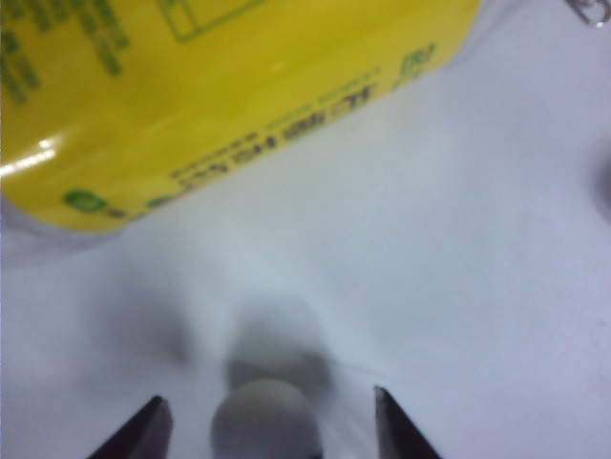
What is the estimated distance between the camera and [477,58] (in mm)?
116

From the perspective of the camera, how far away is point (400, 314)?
0.117 m

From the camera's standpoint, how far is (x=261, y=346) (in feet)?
0.382

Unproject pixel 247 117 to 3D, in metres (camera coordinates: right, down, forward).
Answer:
(-0.011, -0.018, 0.070)

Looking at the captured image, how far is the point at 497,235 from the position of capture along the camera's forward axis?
0.117 meters

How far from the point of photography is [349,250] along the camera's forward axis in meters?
0.116

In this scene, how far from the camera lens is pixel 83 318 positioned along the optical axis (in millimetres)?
115

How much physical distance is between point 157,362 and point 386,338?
6.2 centimetres

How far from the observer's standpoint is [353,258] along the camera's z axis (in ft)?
0.382

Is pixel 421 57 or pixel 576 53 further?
pixel 576 53

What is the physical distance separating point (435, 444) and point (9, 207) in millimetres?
113

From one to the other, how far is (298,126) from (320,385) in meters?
0.070

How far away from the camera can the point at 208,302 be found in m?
0.116

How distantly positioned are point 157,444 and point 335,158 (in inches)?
3.09

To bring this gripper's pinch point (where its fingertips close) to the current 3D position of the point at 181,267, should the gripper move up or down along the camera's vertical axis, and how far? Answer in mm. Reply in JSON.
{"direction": "up", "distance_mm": 28}

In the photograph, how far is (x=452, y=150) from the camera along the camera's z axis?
117mm

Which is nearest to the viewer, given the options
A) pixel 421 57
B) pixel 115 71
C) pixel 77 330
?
pixel 115 71

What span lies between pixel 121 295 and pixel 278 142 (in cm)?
6.2

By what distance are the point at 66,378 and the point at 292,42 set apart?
0.105 meters

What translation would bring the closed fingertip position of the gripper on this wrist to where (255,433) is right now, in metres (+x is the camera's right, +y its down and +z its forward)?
(-0.003, 0.005, -0.002)

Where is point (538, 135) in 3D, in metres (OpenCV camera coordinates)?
(0.061, -0.026, 0.117)

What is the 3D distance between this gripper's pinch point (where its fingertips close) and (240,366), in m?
0.024

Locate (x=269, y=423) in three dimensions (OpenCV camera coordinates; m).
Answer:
(-0.010, 0.042, 0.095)

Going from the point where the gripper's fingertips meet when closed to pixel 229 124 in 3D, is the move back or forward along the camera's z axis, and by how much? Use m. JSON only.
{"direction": "back", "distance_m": 0.025}

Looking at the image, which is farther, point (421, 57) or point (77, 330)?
point (77, 330)

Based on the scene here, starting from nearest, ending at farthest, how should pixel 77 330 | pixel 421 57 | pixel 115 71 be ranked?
pixel 115 71, pixel 421 57, pixel 77 330

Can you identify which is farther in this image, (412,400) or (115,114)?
(412,400)
